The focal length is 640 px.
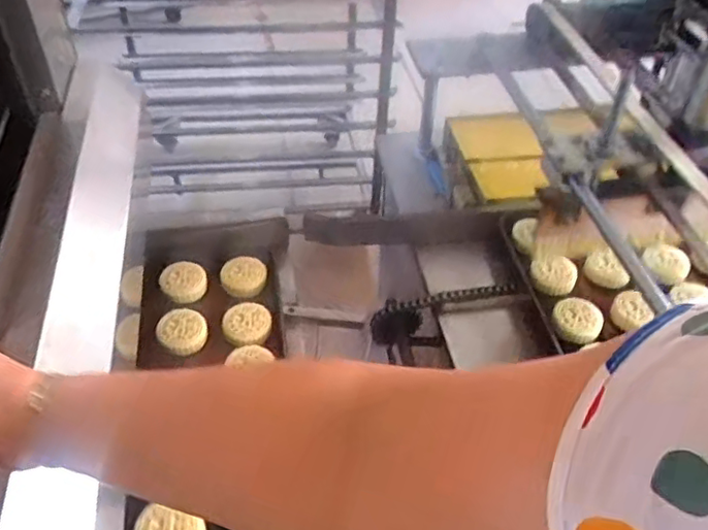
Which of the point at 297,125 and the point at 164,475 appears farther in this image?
the point at 297,125

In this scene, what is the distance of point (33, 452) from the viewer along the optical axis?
1.394 ft

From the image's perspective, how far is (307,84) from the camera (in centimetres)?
224.3

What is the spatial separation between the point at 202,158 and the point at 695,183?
1658mm

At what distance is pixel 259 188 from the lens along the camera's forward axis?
1.984m

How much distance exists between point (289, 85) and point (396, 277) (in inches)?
45.06

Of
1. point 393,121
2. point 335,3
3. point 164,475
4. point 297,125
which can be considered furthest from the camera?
point 297,125

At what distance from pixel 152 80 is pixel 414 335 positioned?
159.1cm

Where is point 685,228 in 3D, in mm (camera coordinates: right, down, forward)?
(504, -56, 978)

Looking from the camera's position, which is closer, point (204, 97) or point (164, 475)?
point (164, 475)

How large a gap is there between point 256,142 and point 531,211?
126.7cm

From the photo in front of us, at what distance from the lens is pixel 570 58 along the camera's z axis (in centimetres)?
119.1

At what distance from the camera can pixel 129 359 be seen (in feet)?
2.959

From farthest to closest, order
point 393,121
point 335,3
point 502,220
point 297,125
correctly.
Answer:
point 297,125, point 335,3, point 393,121, point 502,220

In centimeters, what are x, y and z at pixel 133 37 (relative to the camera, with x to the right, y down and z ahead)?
(-73.7, -76.1, 215.3)

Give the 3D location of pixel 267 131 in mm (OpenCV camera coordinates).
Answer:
(-285, -442, 2132)

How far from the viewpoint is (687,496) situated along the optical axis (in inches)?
8.55

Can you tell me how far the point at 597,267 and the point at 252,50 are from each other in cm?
149.1

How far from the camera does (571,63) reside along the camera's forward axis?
3.935 feet

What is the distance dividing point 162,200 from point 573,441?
1.717m

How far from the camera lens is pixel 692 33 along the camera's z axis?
1.285 metres

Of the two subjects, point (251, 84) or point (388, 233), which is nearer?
point (388, 233)

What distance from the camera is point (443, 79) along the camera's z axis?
1.264 metres
